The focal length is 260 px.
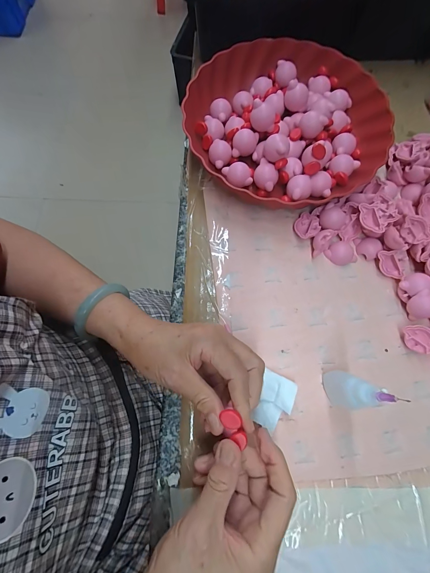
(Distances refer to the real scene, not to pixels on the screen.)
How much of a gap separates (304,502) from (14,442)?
246 mm

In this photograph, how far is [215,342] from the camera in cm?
21.6

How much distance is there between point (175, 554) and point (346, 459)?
174 millimetres

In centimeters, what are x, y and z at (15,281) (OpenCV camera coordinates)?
(-19.6, -0.5, 25.9)

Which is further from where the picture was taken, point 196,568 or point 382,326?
point 382,326

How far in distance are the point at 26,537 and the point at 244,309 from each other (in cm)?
24.2

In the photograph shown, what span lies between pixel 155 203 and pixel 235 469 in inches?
51.45

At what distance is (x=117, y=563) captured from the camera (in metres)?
0.282

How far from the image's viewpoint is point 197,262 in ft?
1.026

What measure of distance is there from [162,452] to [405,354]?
27.4 centimetres

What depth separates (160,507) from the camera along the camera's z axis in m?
0.246

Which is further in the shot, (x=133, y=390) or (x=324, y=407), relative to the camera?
(x=133, y=390)

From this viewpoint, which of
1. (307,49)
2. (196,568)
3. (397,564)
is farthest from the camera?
(307,49)

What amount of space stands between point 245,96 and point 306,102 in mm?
81

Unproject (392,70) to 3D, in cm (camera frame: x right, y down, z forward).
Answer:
(28.2, -34.4, 42.0)

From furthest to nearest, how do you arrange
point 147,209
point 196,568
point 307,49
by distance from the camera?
point 147,209 → point 307,49 → point 196,568

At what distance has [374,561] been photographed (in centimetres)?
23.1

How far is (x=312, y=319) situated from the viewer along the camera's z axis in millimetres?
293

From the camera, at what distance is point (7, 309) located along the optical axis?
0.654 feet

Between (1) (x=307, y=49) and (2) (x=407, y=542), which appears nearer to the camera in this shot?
(2) (x=407, y=542)

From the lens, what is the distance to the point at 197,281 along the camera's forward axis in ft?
0.998

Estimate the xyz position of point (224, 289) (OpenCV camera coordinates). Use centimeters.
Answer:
(1.1, 0.4, 30.0)

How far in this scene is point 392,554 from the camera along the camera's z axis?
23.3 cm
